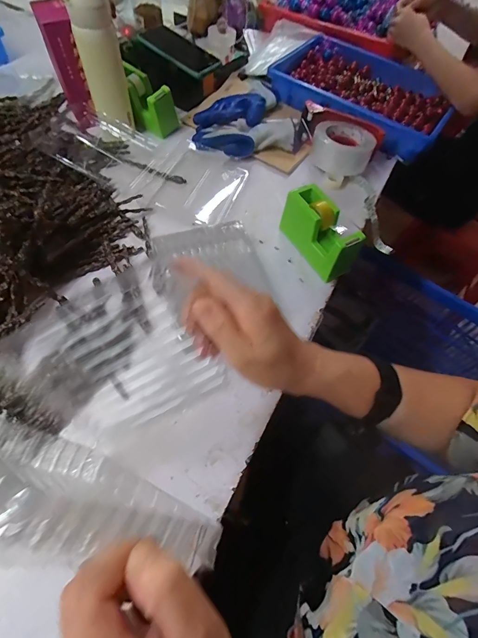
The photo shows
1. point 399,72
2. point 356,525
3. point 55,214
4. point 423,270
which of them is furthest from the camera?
point 423,270

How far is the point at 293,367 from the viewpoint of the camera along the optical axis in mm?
281

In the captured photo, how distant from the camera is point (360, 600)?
0.229m

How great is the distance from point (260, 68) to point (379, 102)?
0.275 meters

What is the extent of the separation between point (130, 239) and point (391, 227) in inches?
51.19

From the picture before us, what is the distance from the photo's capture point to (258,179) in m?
0.607

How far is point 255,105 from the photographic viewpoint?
65.6cm

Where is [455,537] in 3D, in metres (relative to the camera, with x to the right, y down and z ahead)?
(0.143, 0.145, 0.222)

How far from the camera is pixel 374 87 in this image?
0.752 meters

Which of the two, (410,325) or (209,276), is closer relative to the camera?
(209,276)

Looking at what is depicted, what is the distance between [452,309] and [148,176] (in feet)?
2.836

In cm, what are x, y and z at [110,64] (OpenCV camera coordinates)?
(-20.9, -41.4, 54.4)

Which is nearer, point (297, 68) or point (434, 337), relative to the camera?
point (297, 68)

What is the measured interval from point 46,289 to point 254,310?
297 millimetres

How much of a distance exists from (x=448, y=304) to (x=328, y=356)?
0.804 metres

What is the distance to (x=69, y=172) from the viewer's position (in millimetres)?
544

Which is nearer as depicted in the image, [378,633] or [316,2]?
[378,633]

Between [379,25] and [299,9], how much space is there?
0.201 metres

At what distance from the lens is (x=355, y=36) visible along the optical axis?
734 mm

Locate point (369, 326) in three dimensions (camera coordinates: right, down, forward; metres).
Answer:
(0.456, 0.025, 1.170)

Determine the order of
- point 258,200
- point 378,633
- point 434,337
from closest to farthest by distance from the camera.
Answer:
point 378,633, point 258,200, point 434,337

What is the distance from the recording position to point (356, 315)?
3.818 ft

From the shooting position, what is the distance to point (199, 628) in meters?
0.160
